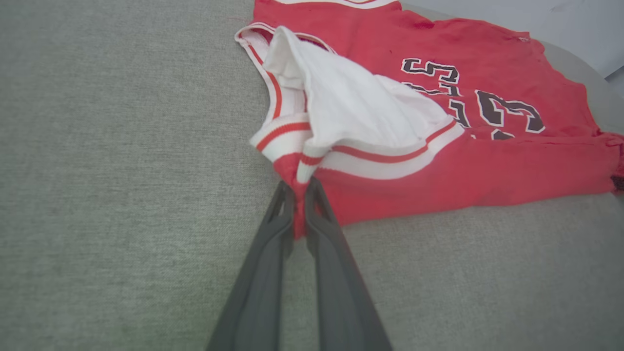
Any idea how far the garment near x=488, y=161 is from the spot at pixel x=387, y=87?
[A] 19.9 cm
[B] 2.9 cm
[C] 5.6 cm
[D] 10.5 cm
[D] 10.5 cm
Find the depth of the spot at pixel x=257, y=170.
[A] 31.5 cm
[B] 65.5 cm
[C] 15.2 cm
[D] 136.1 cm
[C] 15.2 cm
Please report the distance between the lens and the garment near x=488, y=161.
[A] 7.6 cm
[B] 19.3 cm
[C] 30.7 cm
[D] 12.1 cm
[B] 19.3 cm
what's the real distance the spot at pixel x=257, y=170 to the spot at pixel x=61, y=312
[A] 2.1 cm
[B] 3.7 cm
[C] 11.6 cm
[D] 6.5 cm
[C] 11.6 cm
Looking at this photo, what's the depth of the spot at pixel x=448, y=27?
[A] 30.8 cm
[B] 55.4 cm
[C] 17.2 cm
[A] 30.8 cm
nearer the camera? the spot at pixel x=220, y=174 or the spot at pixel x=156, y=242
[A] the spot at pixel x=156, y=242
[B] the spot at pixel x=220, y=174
[A] the spot at pixel x=156, y=242
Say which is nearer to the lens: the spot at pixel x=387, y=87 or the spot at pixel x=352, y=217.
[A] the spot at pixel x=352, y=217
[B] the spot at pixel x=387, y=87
[A] the spot at pixel x=352, y=217
